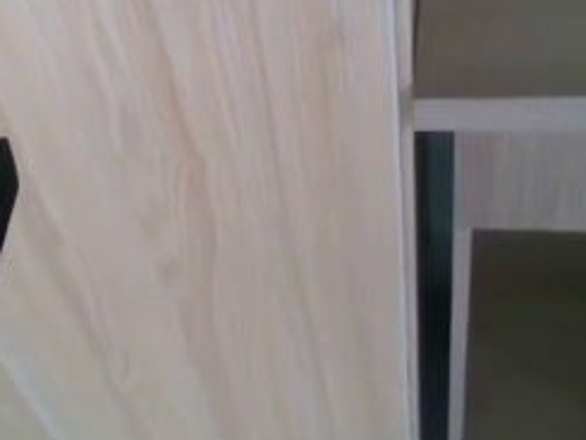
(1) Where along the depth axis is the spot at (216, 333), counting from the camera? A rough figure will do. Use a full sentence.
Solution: The spot at (216, 333) sits 68cm from the camera.
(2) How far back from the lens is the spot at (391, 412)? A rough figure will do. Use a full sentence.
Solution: Looking through the camera, the spot at (391, 412) is about 75cm away.
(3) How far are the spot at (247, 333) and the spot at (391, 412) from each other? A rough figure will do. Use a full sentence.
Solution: The spot at (247, 333) and the spot at (391, 412) are 17cm apart.
